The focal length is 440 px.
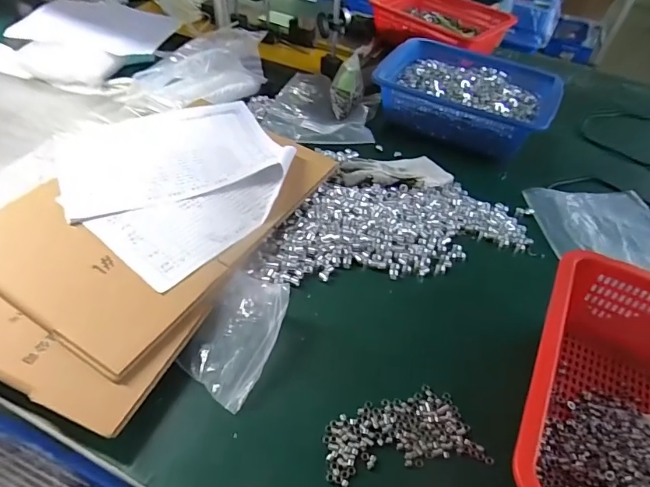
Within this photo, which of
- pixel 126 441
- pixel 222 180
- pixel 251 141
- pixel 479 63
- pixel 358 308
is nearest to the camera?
pixel 126 441

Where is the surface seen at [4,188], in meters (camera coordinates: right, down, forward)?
(-0.439, -0.076, 0.608)

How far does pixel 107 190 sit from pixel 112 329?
214 millimetres

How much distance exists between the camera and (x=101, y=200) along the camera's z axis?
22.51 inches

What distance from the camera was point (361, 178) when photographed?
67.9 cm

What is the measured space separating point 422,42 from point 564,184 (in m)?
0.41

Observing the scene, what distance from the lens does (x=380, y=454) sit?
16.68 inches

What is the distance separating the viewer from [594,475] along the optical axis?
39.6cm

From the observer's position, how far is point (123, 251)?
1.712 feet

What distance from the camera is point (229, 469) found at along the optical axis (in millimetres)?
411

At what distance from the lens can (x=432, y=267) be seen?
0.61 m

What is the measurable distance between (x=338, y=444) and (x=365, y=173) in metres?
0.40

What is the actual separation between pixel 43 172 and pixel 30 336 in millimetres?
281

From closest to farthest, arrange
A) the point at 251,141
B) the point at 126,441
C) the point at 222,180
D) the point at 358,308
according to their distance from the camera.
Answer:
the point at 126,441 < the point at 358,308 < the point at 222,180 < the point at 251,141

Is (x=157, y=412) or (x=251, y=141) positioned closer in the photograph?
(x=157, y=412)

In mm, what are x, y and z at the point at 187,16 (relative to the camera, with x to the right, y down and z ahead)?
(-342, -567, 1100)

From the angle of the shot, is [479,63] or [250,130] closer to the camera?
[250,130]

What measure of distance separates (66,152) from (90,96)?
277 millimetres

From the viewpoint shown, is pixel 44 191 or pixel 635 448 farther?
pixel 44 191

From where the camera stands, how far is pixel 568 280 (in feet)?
1.57

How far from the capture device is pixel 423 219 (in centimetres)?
65.9

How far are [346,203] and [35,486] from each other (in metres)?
0.64

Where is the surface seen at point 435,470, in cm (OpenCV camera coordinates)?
(10.5, 21.6, 41.9)
